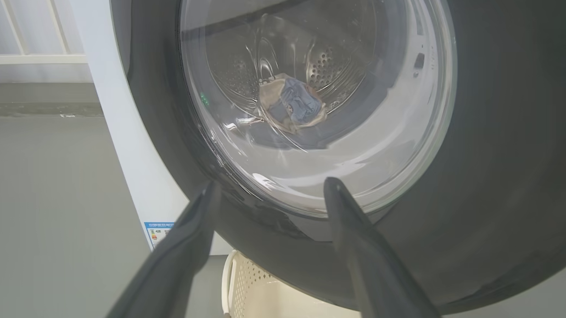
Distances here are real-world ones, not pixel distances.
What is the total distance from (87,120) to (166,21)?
43.43 inches

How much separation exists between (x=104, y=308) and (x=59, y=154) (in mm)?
709

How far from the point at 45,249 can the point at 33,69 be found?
102.9cm

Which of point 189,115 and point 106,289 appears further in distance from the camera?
point 106,289

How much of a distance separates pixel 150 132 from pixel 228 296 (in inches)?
11.43

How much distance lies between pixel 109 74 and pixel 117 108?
0.053 meters

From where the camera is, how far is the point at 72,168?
892 mm

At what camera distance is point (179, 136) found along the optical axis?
40.9 cm

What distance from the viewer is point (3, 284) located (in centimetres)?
54.2

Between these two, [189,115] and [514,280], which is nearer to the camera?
[514,280]

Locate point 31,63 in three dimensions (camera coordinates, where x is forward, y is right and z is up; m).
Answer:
(1.166, -1.156, 0.441)

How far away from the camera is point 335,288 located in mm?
307

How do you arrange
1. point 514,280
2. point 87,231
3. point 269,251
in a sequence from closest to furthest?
point 514,280 → point 269,251 → point 87,231

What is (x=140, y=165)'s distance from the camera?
0.469 meters

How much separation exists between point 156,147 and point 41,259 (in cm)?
48.9

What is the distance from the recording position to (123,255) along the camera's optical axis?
24.80 inches

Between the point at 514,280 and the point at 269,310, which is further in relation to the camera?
the point at 269,310

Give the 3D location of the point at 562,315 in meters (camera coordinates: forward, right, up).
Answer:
(0.555, 0.616, -0.345)

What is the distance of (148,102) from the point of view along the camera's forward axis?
38.2 centimetres

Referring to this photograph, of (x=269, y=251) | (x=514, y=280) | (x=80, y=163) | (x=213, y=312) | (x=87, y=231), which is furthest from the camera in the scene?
(x=80, y=163)

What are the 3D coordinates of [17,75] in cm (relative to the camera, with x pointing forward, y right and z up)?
(119.6, -125.4, 39.7)

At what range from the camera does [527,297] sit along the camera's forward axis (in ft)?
1.928

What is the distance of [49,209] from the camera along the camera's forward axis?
733 mm
